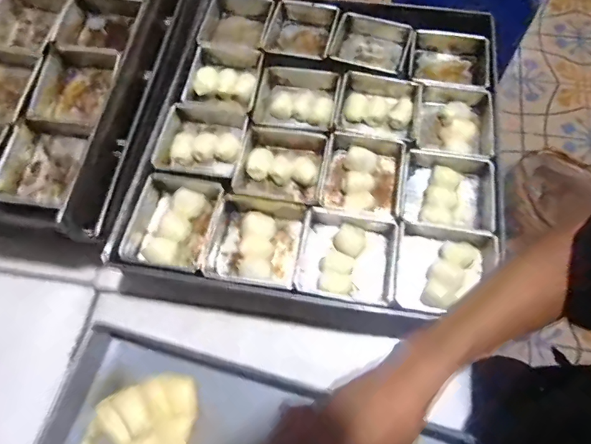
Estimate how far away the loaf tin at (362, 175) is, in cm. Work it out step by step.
Edges: (369, 137), (354, 214)
Physical size ≈ 10.1 cm
Size in the image = √((369 - 354)² + (214 - 137)²) = 78 px
Focal length ≈ 420 px
Depth = focal length × physical size / size in the image = 420 × 10.1 / 78 = 54.4 cm
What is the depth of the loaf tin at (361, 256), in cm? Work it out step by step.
Edges: (299, 250), (391, 267)
Physical size ≈ 11.0 cm
Size in the image = √((391 - 299)² + (267 - 250)²) = 94 px
Depth = focal length × physical size / size in the image = 420 × 11.0 / 94 = 49.1 cm
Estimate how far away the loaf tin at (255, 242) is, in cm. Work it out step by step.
Edges: (212, 233), (298, 250)
Physical size ≈ 10.6 cm
Size in the image = √((298 - 212)² + (250 - 233)²) = 88 px
Depth = focal length × physical size / size in the image = 420 × 10.6 / 88 = 50.6 cm
